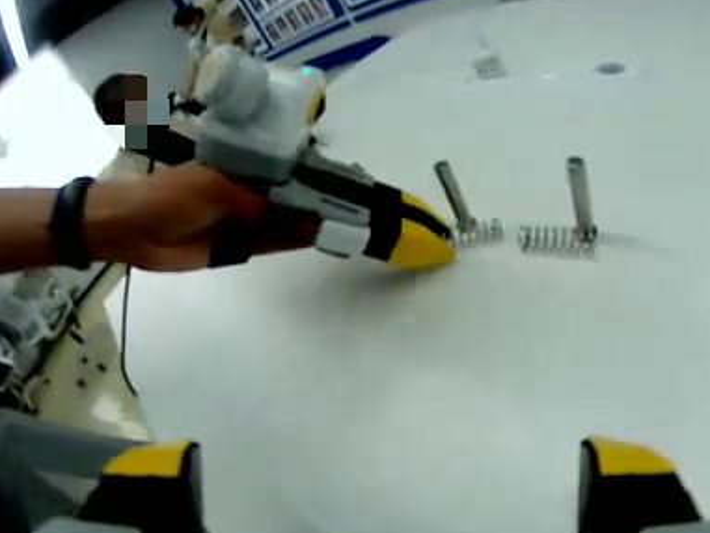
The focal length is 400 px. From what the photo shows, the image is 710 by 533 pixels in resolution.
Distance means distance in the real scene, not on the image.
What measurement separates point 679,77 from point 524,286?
337mm

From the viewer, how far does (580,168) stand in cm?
18.9

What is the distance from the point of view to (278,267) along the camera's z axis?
38.4 centimetres

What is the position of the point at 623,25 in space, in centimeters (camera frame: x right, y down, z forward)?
(42.4, -39.6, 43.2)

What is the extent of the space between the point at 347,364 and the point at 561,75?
420 mm

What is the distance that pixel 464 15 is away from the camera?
90.3 cm

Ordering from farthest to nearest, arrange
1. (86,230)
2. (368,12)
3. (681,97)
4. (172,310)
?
(368,12) > (172,310) > (681,97) > (86,230)

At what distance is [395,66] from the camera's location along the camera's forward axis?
0.75m

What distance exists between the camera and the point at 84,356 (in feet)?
8.30

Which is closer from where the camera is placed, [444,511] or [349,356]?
[444,511]

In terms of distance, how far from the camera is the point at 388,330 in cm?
25.6

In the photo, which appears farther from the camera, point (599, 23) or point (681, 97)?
point (599, 23)

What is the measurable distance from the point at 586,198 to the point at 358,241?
0.466 ft

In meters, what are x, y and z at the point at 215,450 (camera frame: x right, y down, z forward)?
(-0.105, 0.134, 0.253)

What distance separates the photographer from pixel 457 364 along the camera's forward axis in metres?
0.21

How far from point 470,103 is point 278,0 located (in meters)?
3.18

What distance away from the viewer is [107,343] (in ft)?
8.00

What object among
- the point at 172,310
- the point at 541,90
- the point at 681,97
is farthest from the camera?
the point at 172,310

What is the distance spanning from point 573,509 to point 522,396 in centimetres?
6.6

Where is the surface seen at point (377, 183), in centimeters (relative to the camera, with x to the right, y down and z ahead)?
(1.6, -6.1, 28.3)

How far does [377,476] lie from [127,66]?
470.7 cm

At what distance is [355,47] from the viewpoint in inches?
107.88

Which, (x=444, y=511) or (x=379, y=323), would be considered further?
(x=379, y=323)
